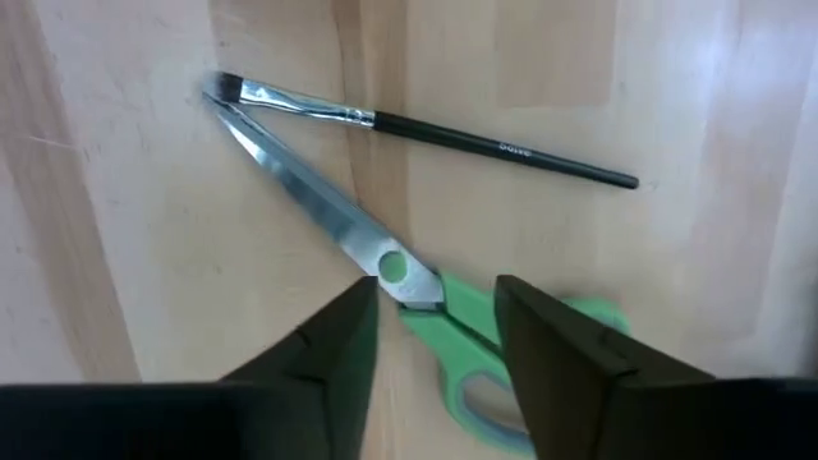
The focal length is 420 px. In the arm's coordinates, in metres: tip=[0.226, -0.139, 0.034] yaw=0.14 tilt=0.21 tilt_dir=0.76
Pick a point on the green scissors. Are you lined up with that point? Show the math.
Green scissors: pixel (447, 308)
Spot straight below the gripper: (414, 248)
Error right in the image ≈ 0.012 m
Error up in the image ≈ -0.023 m
Image right, in the arm's axes = (cos(yaw), sin(yaw)) = (cos(0.14), sin(0.14)) = (0.990, 0.140)
Image up, in the arm's axes = (-sin(yaw), cos(yaw)) = (-0.140, 0.990)
Move = error right · image right + error up · image up = 0.012 · (0.990, 0.140) + (-0.023) · (-0.140, 0.990) = (0.015, -0.021) m
New position = tip + move = (0.226, -0.139) + (0.015, -0.021) = (0.241, -0.160) m
Length of the move = √(0.015² + (-0.021)²) = 0.026 m
Lined up (within 0.02 m)? 0.026 ≥ 0.02, so no
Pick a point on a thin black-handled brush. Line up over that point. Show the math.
Thin black-handled brush: pixel (231, 88)
Spot straight below the gripper: (414, 248)
Error right in the image ≈ -0.058 m
Error up in the image ≈ 0.055 m
Image right, in the arm's axes = (cos(yaw), sin(yaw)) = (cos(0.14), sin(0.14)) = (0.990, 0.140)
Image up, in the arm's axes = (-sin(yaw), cos(yaw)) = (-0.140, 0.990)
Move = error right · image right + error up · image up = -0.058 · (0.990, 0.140) + 0.055 · (-0.140, 0.990) = (-0.065, 0.046) m
New position = tip + move = (0.226, -0.139) + (-0.065, 0.046) = (0.161, -0.093) m
Length of the move = √((-0.065)² + 0.046²) = 0.080 m
Lined up already (within 0.02 m)? 0.080 ≥ 0.02, so no
